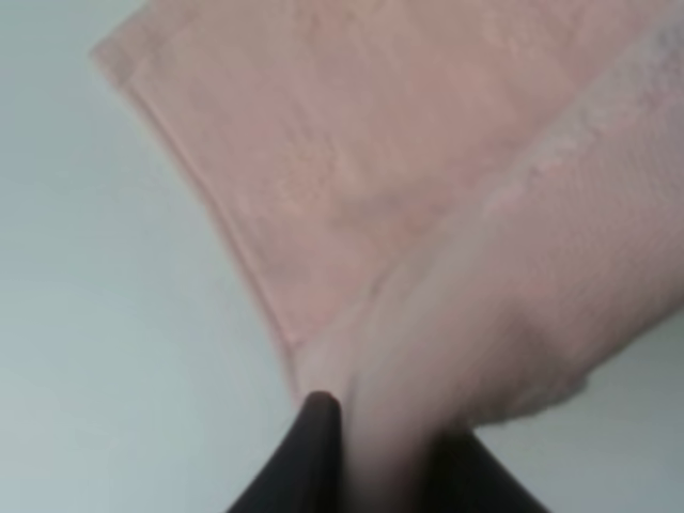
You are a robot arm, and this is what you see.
The range from the camera to the spot at pixel x=70, y=241 is 22.0cm.
Looking through the camera, the pink towel at pixel x=374, y=182 is about 21.0cm away.
The distance from the camera to the spot at pixel x=197, y=138 comes out to 21.5cm.
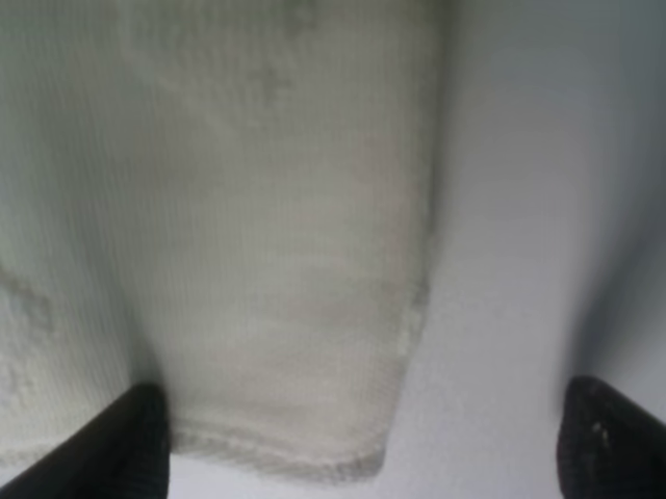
The range from the camera to the cream towel at pixel x=281, y=260 is 10.9cm.
Looking through the camera, the spot at pixel x=288, y=390 is about 11.9cm away.
The distance from the camera to the spot at pixel x=24, y=327 comes out to 11.4cm.
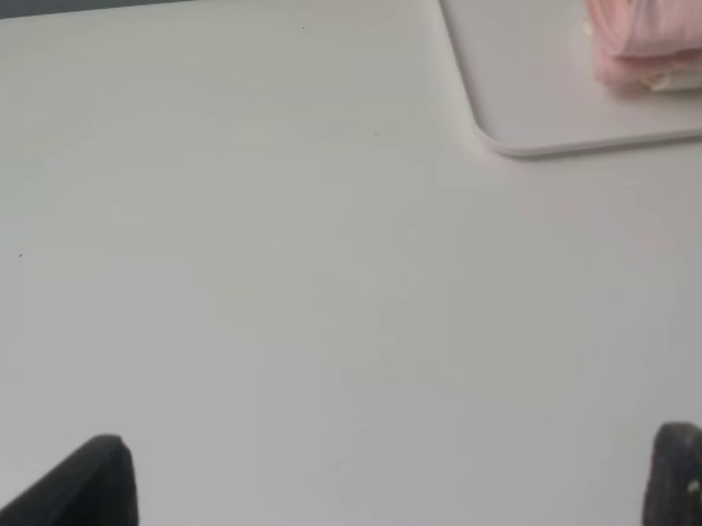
The range from the camera to the spot at pixel x=265, y=432 is 40.1cm.
Looking through the camera, the bare tabletop at pixel x=201, y=213 is about 49.6cm away.
The distance from the camera to the spot at pixel x=75, y=154 comes out to 53.4cm.
